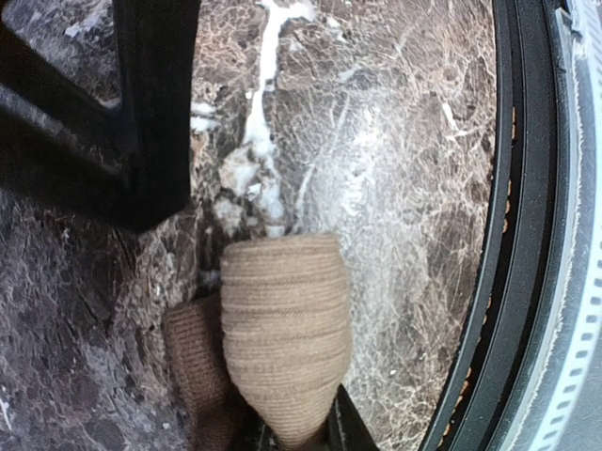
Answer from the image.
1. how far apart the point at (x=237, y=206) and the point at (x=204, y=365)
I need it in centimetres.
Best guess: 5.0 centimetres.
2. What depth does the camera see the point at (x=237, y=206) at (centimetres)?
Its depth is about 9.8 centimetres.
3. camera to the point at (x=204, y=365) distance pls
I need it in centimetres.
Its depth is about 8.9 centimetres.
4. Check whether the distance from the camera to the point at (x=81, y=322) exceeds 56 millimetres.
yes
